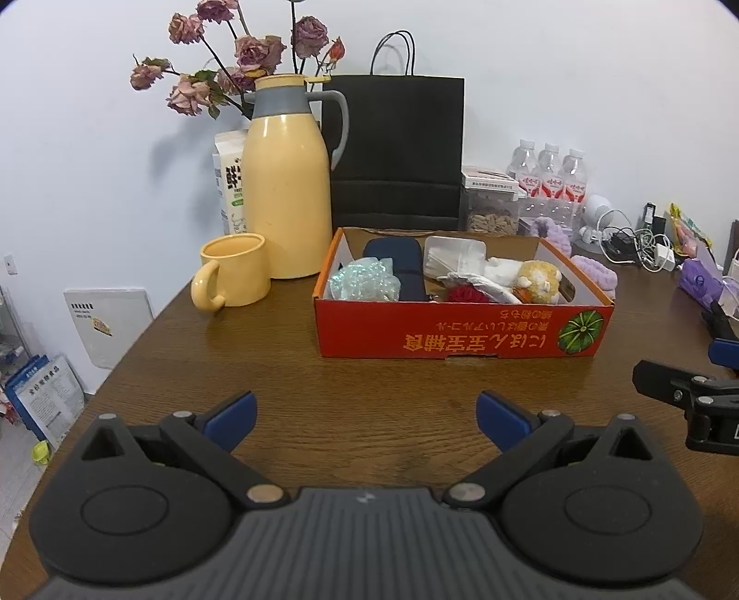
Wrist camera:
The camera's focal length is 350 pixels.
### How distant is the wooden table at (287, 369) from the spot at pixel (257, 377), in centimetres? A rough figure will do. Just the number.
3

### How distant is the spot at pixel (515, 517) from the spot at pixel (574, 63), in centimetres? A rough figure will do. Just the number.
87

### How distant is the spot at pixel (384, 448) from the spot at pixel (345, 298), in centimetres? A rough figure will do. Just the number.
15

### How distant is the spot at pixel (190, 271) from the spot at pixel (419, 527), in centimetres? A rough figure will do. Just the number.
92

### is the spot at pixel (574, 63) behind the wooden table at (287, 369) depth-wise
Yep.

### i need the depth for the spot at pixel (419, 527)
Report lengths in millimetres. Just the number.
50

